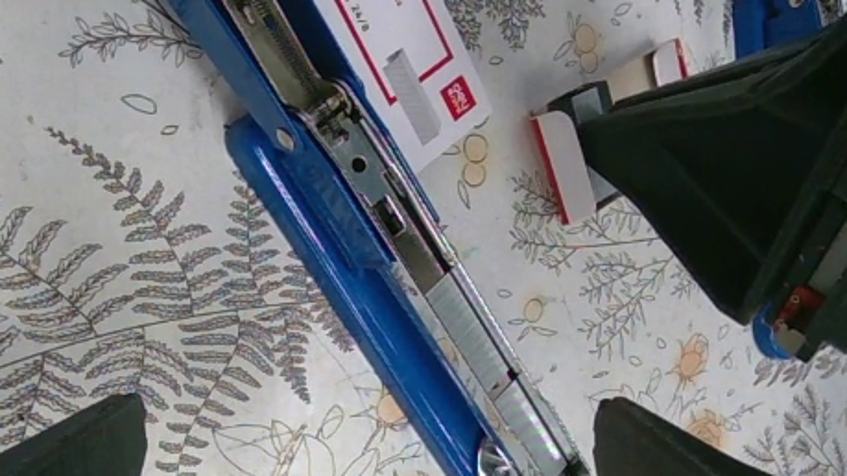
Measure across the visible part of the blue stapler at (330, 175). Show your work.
Actual size: about 3.6 cm
Edges: (269, 212), (390, 140)
Size in the image = sqrt((390 - 269)^2 + (212 - 140)^2) = 141 px
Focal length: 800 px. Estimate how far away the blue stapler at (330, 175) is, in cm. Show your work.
Distance = focal length * actual size / size in the image = 800 * 3.6 / 141 = 20.4 cm
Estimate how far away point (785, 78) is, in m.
0.173
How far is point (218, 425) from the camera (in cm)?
21.1
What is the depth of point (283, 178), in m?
0.200
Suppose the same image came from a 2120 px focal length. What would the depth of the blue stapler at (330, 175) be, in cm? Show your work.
Distance = focal length * actual size / size in the image = 2120 * 3.6 / 141 = 54.1 cm
